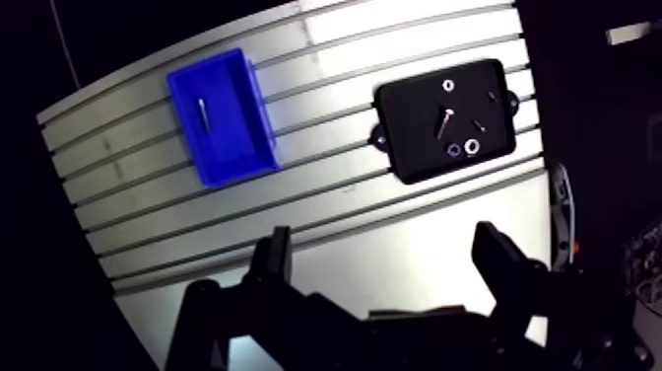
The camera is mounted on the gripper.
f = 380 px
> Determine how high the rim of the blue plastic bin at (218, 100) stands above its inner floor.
7.3 cm.
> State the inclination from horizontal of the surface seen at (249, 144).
1°.
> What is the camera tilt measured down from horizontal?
73°.
